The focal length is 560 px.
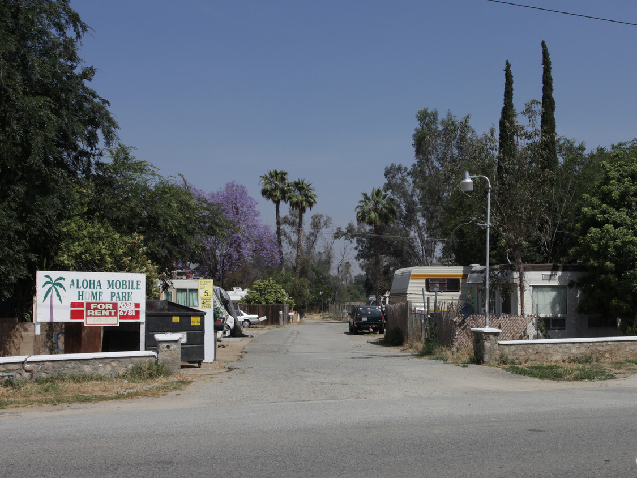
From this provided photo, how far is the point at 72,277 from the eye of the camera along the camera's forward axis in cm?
1263

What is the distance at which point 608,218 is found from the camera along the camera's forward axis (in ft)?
64.1

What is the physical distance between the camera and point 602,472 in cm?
542

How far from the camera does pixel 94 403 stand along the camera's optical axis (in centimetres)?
984

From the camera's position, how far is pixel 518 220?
68.8 ft

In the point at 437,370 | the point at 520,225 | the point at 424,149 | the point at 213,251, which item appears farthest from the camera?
the point at 424,149

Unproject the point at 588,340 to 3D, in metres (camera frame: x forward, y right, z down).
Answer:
(15.33, 7.45, 2.79)

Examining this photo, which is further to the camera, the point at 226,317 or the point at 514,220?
the point at 226,317

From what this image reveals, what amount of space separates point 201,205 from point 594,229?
1468cm

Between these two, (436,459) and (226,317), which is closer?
(436,459)

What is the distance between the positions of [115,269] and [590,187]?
2480cm

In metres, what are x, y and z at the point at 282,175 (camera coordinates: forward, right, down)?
(56.07, -3.59, -6.35)

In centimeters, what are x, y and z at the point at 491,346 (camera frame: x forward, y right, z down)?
(1485, 463, 286)

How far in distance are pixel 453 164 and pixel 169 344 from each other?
1577cm

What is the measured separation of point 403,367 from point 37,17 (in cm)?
1357

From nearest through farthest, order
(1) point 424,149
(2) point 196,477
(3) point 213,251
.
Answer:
(2) point 196,477 → (3) point 213,251 → (1) point 424,149

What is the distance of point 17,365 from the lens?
10846 millimetres

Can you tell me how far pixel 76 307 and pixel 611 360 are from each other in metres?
13.8

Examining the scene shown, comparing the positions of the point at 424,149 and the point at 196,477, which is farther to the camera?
the point at 424,149

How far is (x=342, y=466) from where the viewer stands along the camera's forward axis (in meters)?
5.62

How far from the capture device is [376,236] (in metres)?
55.3

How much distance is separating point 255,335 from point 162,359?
20661mm

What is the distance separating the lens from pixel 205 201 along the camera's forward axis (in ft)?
76.3
